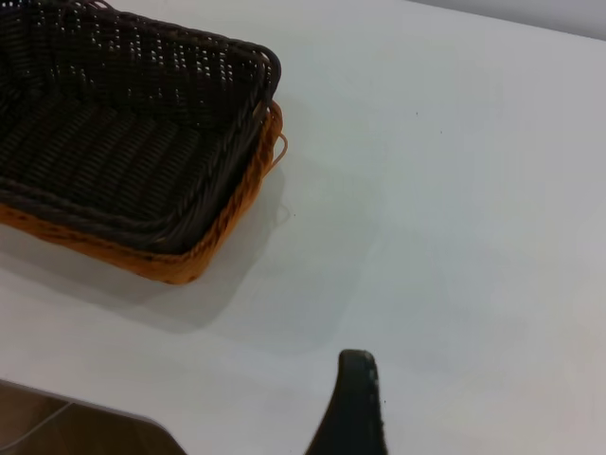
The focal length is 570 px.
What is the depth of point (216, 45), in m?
0.481
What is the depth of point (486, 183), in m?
0.599
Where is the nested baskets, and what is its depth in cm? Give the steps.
Location: (124, 153)
Opposite edges: (91, 256), (158, 21)
Span in the image = √((158 - 91)² + (256 - 21)²) = 244 px
Real span ≈ 21.0 cm
Distance from the camera = focal length · real span / span in the image = 570 · 21.0 / 244 = 49.1 cm
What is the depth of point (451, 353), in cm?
49.9
